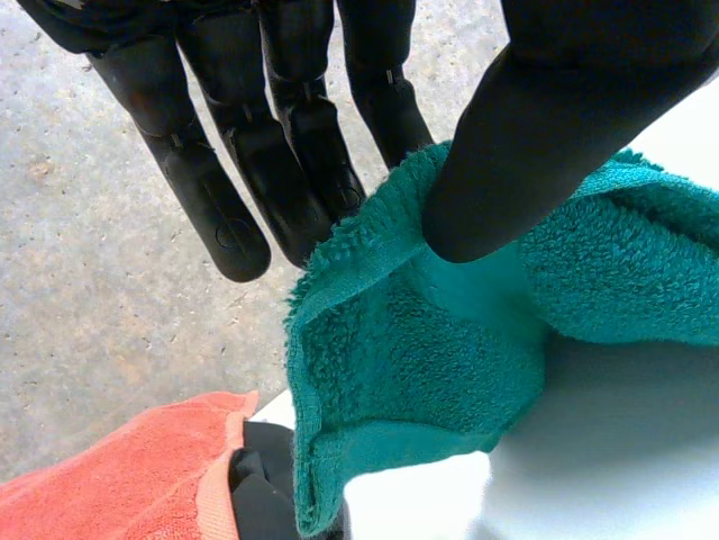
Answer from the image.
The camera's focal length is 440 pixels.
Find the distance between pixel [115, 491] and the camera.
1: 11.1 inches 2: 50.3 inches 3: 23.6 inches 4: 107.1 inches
1
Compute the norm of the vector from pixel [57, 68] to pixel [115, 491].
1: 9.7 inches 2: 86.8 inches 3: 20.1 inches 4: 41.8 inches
3
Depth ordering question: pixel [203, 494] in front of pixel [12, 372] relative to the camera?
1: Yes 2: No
1
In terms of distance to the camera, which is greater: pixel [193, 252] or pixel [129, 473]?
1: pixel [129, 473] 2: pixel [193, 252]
2
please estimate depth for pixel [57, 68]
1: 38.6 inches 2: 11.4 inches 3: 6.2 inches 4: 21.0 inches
4
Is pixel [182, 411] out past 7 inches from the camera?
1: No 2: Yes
2
